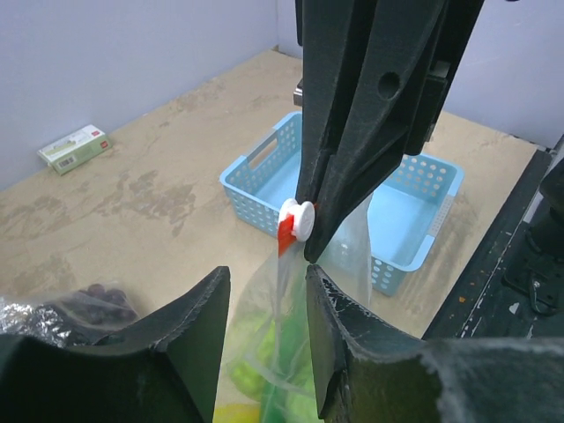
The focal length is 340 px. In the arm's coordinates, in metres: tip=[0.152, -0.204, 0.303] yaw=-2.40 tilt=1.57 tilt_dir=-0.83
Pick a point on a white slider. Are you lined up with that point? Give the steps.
White slider: pixel (302, 211)
Where the gripper would land, going straight down: (292, 420)
Offset right in the image ≈ 0.015 m
Offset up in the image ≈ 0.004 m
Image right, in the arm's axes = (cos(yaw), sin(yaw)) = (cos(-2.40), sin(-2.40)) = (-0.737, -0.675)
Image up, in the arm's axes = (-sin(yaw), cos(yaw)) = (0.675, -0.737)
Move = offset right × image right + offset up × image up = 0.015 × (-0.737, -0.675) + 0.004 × (0.675, -0.737) = (-0.008, -0.013) m
New position = tip + move = (0.152, -0.204) + (-0.008, -0.013) = (0.144, -0.217) m
Distance to move = √((-0.008)² + (-0.013)²) = 0.015 m
Lined up (within 0.02 m)? 0.015 < 0.02, so yes
